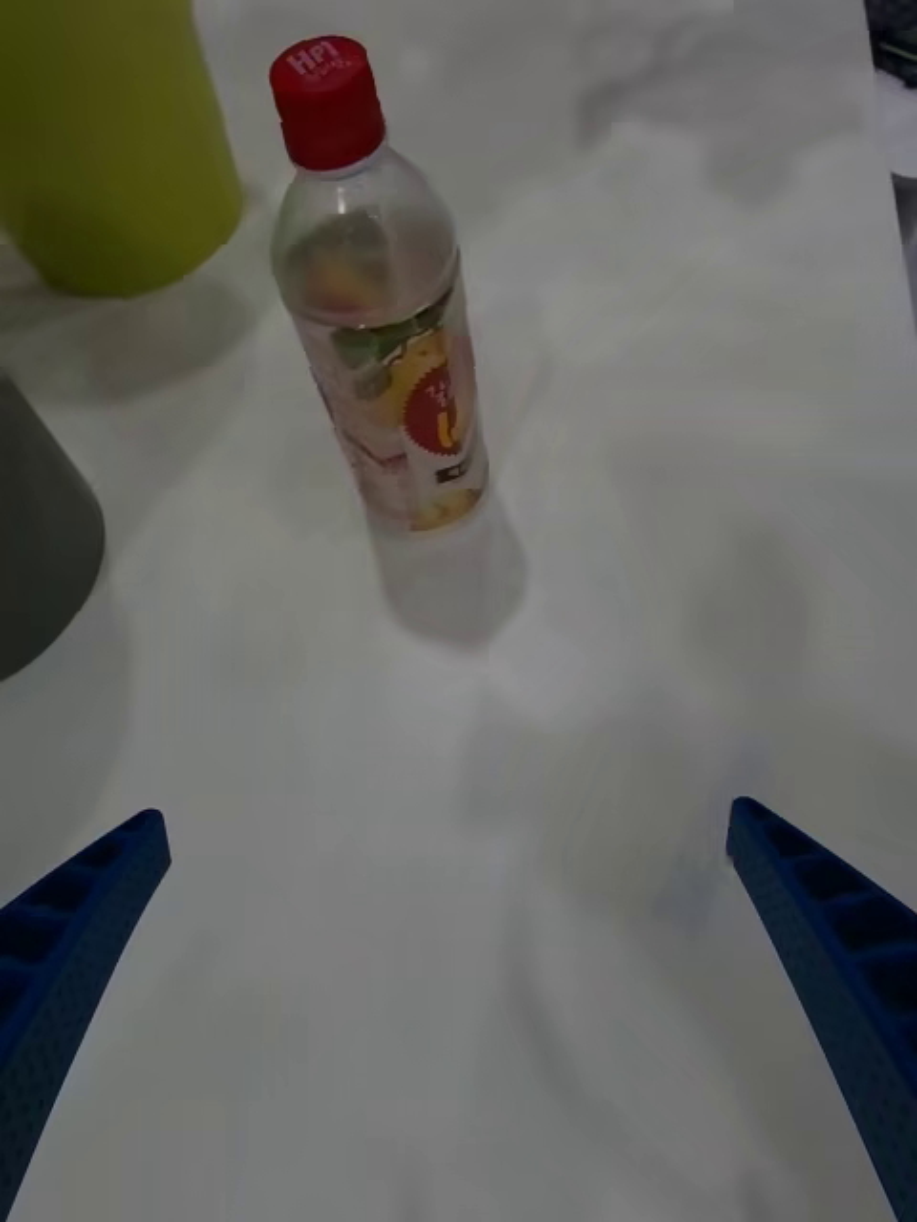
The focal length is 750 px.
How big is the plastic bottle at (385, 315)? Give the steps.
Physical size ~ 20.1 cm
Edges: (296, 46), (454, 521)
Apparent size = sqrt((454 - 296)**2 + (521 - 46)**2) = 501 px
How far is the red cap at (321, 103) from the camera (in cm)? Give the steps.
Physical size ~ 2.9 cm
Edges: (280, 114), (375, 91)
Apparent size = sqrt((375 - 280)**2 + (114 - 91)**2) = 98 px
Distance from the camera = focal length * physical size / apparent size = 750 * 2.9 / 98 = 22.2 cm
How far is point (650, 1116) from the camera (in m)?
0.267
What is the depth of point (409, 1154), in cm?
27.1
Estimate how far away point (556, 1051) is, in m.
0.280
